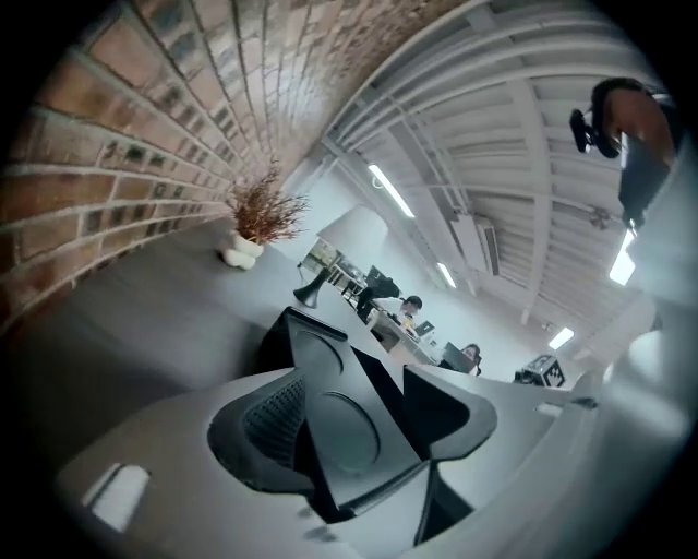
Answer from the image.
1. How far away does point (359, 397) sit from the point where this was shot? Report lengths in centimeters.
Approx. 18.1 centimeters
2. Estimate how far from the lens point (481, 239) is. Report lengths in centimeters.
Approx. 231.0 centimeters
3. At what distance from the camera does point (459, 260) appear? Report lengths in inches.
Approx. 133.3 inches
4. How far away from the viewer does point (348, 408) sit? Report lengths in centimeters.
Approx. 15.4 centimeters
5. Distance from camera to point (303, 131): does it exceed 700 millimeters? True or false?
True
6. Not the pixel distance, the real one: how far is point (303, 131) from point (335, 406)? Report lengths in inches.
Approx. 67.2 inches
